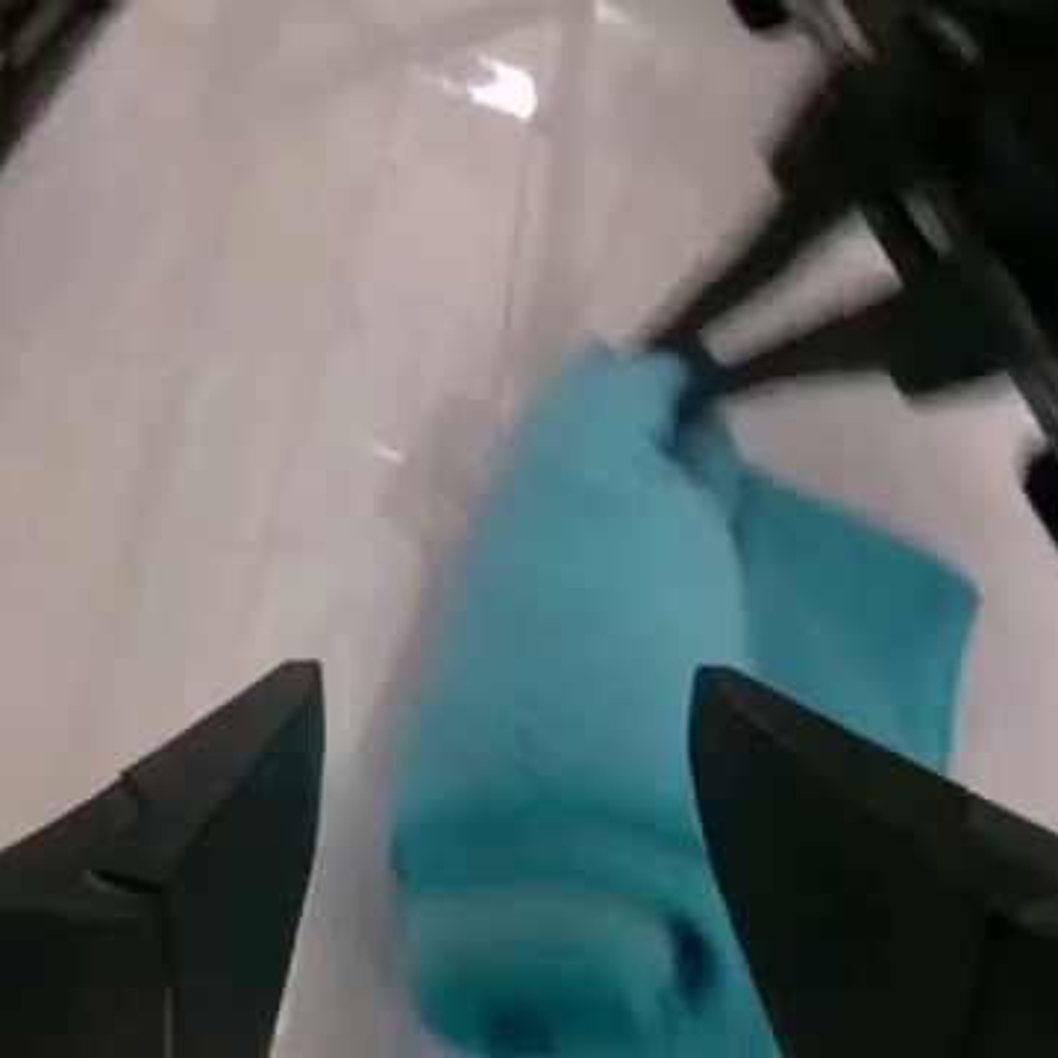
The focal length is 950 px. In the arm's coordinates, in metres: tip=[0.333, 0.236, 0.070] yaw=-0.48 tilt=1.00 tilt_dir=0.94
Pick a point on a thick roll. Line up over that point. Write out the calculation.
Thick roll: at (574, 692)
Going straight down, the gripper lands at: (417, 837)
Gap right in the picture ≈ 0.023 m
Gap up in the picture ≈ 0.022 m
Picture right, in the arm's axes = (cos(yaw), sin(yaw)) = (cos(-0.48), sin(-0.48)) = (0.887, -0.462)
Picture up, in the arm's axes = (-sin(yaw), cos(yaw)) = (0.462, 0.887)
Move = gap right × picture right + gap up × picture up = 0.023 × (0.887, -0.462) + 0.022 × (0.462, 0.887) = (0.031, 0.009) m
New position = tip + move = (0.333, 0.236) + (0.031, 0.009) = (0.364, 0.245) m
Distance to move = √(0.031² + 0.009²) = 0.032 m
Lined up before the move (within 0.02 m)? 0.032 ≥ 0.02, so no
